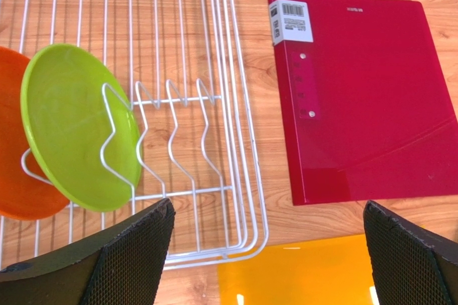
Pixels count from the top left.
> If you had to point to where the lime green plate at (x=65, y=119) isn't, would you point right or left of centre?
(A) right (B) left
A
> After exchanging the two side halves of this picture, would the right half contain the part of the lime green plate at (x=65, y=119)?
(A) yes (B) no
A
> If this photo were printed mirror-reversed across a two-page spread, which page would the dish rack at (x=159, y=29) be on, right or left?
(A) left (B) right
B
